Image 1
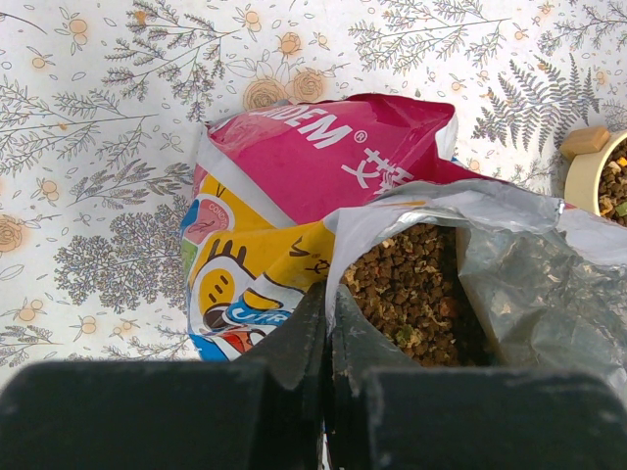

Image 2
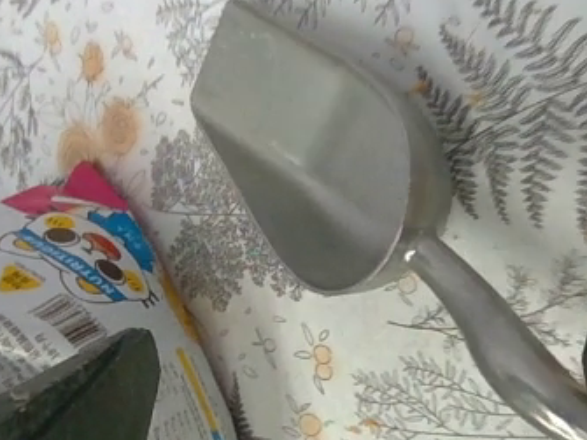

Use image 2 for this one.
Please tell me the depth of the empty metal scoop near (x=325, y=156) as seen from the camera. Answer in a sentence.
The empty metal scoop near (x=325, y=156) sits about 28.1 centimetres away.
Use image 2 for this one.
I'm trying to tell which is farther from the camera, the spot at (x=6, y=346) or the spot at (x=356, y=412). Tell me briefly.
The spot at (x=356, y=412).
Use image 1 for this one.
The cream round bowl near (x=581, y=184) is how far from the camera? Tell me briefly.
39.7 centimetres, roughly.
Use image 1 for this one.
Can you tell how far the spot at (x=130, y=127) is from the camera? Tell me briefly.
Depth: 35.9 centimetres.
